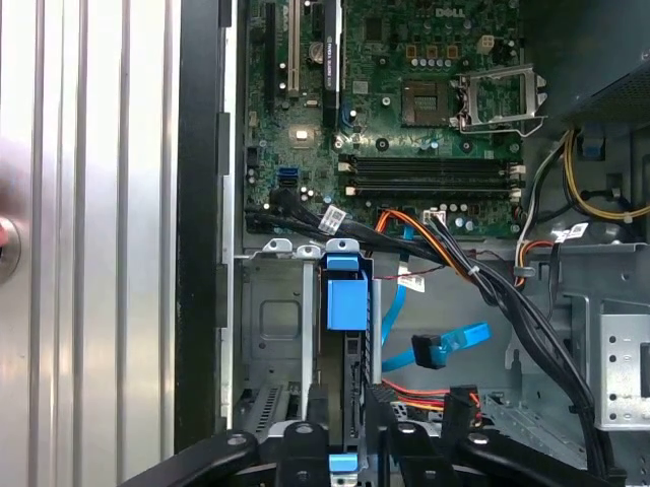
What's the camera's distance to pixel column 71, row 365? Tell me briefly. Pixel column 71, row 365 sits about 366 mm away.
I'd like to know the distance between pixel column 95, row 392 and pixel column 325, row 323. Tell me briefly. approx 274 mm
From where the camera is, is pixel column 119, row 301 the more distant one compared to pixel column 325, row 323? yes
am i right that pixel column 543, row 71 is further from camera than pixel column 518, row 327 yes
